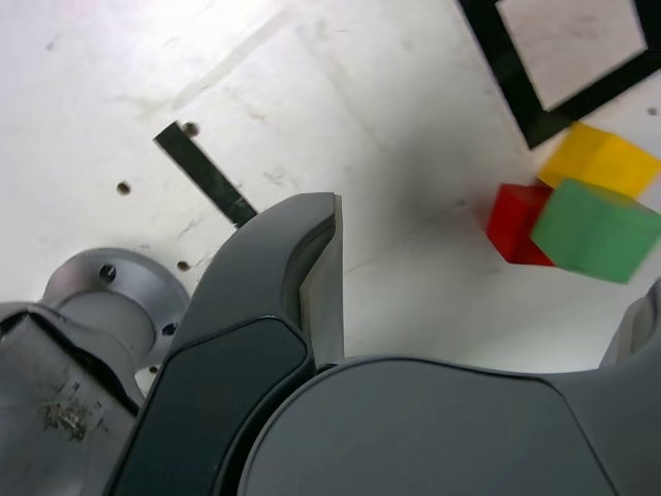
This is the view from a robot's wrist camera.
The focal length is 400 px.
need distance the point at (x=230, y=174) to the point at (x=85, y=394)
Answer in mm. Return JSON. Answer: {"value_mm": 155}
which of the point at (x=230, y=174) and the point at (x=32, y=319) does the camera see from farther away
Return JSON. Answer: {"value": "point at (x=230, y=174)"}
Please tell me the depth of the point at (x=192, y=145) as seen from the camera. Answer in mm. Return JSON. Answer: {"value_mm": 257}
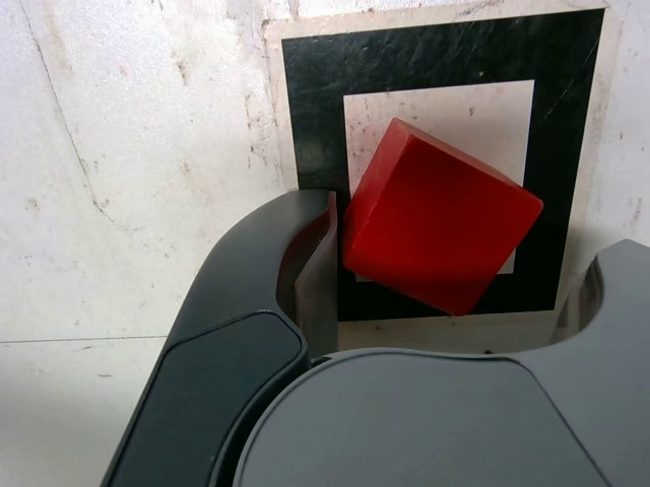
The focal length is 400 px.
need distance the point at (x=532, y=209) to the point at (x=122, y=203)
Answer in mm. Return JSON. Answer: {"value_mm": 138}
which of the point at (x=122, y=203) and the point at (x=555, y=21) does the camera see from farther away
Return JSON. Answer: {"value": "point at (x=122, y=203)"}
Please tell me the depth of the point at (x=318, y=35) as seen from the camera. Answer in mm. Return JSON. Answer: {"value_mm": 122}
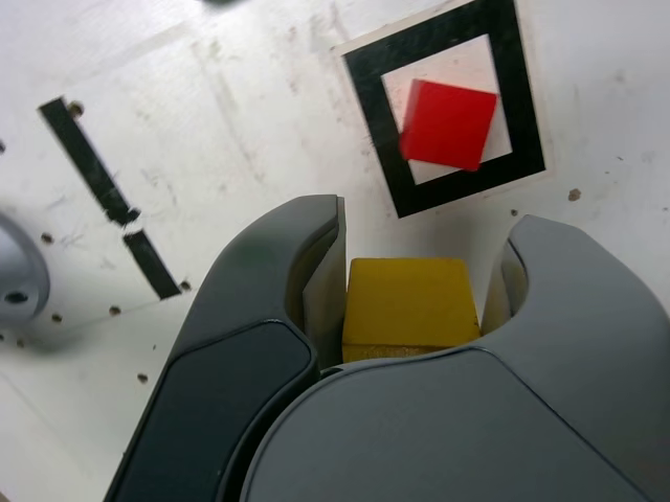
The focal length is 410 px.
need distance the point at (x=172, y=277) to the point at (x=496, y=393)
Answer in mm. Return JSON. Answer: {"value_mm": 285}
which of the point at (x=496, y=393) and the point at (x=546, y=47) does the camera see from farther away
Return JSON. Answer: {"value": "point at (x=546, y=47)"}
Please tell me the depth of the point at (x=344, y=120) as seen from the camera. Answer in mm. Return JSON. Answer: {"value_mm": 251}
